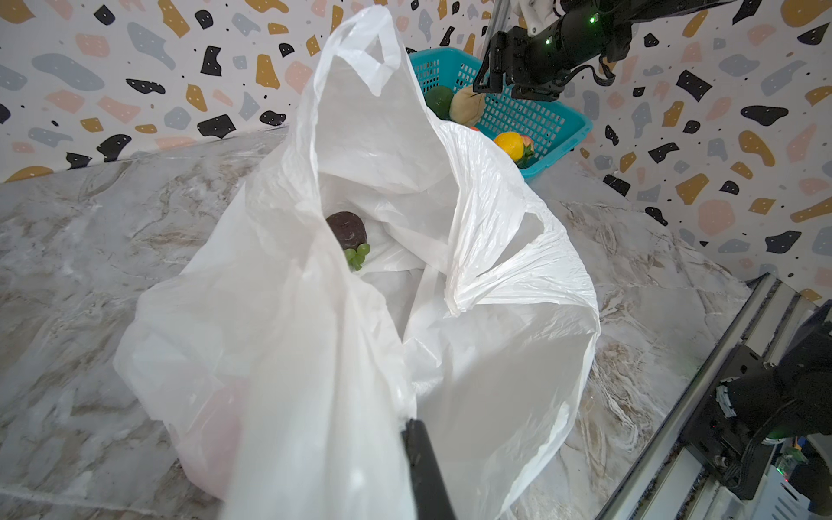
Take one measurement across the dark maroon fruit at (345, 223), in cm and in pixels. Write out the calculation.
Actual span ≈ 4.7 cm
Opposite edges: (339, 212), (358, 245)
Apparent span = sqrt((358 - 339)^2 + (245 - 212)^2) = 38 px
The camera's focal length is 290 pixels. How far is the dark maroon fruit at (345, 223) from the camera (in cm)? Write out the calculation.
Depth = focal length * actual span / apparent span = 290 * 4.7 / 38 = 35.9 cm
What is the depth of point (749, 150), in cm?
47.9
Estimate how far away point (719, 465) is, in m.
0.319
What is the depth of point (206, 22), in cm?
43.7
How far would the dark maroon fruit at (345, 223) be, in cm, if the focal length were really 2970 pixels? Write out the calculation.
Depth = focal length * actual span / apparent span = 2970 * 4.7 / 38 = 367.3 cm
